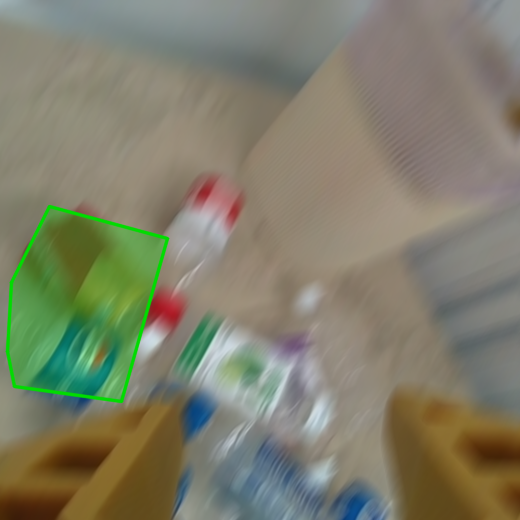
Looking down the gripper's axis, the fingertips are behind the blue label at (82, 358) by 6.3 inches.
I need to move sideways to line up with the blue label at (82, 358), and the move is 5.4 inches left.
